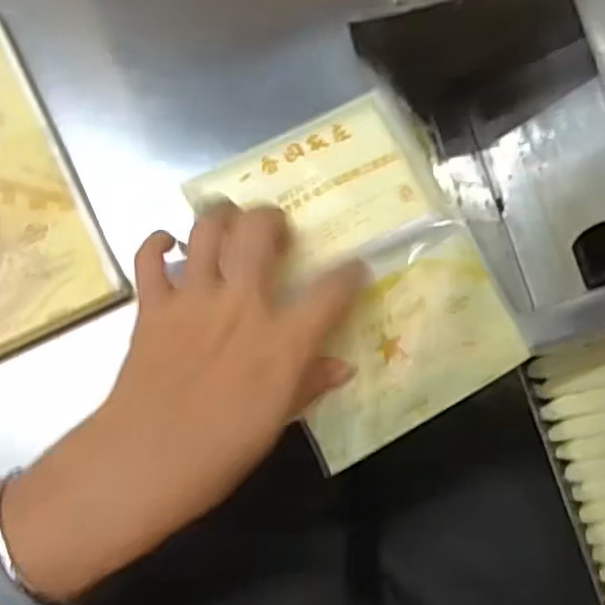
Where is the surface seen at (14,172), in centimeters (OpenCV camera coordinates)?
(-13.6, -6.2, 30.6)

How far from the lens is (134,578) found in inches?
14.49

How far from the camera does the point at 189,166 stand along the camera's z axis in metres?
0.372

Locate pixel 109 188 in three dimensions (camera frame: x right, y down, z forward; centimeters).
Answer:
(-10.1, -6.0, 34.0)

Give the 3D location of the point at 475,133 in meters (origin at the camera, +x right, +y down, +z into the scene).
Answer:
(0.138, -0.135, 0.517)

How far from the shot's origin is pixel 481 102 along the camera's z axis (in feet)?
1.668

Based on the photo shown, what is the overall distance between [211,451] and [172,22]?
25.5cm

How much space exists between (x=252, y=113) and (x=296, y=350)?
0.184 metres

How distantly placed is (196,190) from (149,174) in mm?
53

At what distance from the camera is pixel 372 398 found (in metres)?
0.318

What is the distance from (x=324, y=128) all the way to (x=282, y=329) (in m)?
0.119

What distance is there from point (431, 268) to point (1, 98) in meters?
0.225

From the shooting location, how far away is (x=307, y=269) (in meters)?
0.305

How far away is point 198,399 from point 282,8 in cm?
25.9

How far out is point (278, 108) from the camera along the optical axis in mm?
394

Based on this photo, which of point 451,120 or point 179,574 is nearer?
point 179,574

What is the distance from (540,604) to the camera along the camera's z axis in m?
0.505

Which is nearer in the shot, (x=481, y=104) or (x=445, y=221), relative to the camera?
(x=445, y=221)

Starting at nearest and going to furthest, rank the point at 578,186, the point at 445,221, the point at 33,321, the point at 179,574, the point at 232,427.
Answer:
the point at 232,427, the point at 33,321, the point at 445,221, the point at 179,574, the point at 578,186

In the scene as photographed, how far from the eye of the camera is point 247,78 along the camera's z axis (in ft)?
1.280

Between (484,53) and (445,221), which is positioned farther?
(484,53)

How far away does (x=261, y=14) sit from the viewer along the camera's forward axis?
389 mm

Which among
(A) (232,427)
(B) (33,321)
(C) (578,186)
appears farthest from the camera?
(C) (578,186)
